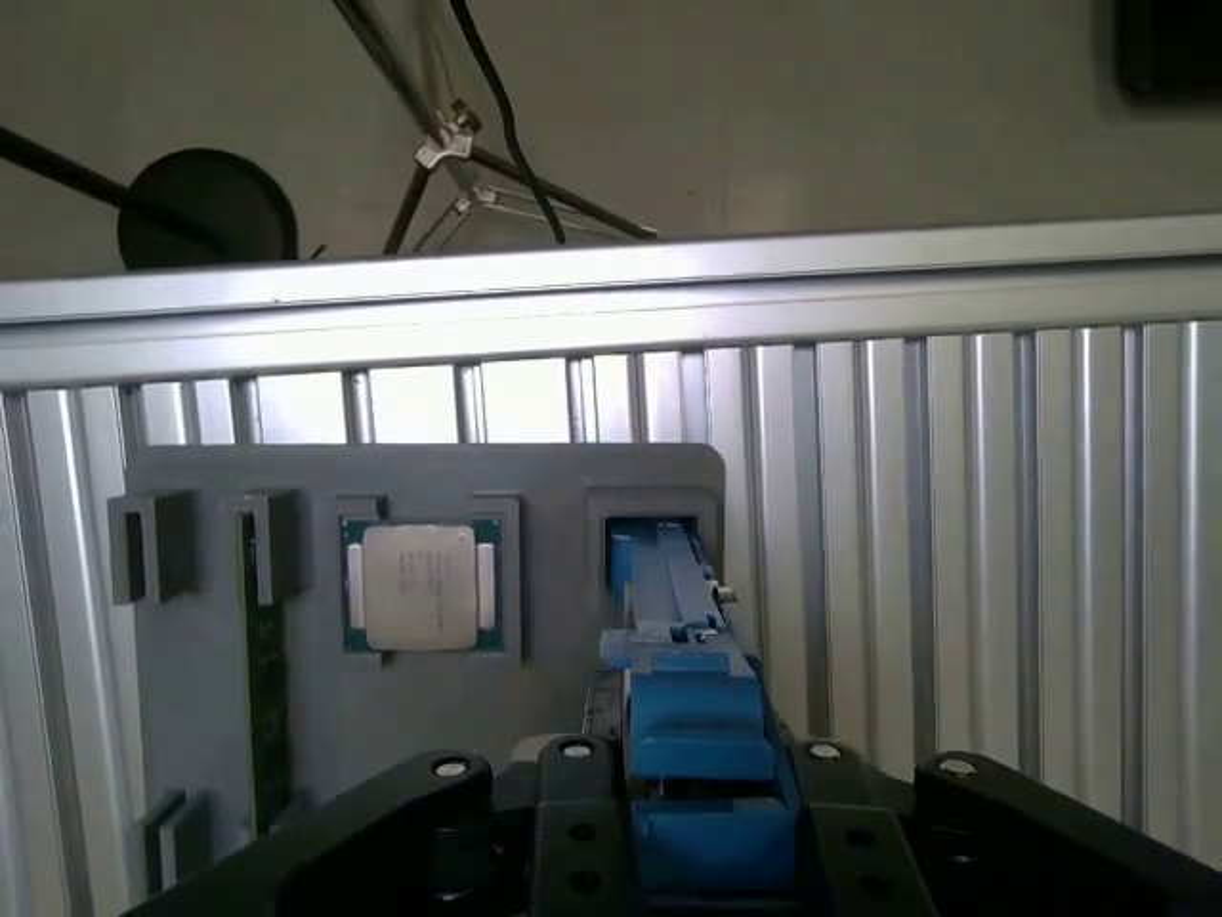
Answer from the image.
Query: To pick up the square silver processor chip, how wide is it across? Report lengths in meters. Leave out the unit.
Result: 0.039
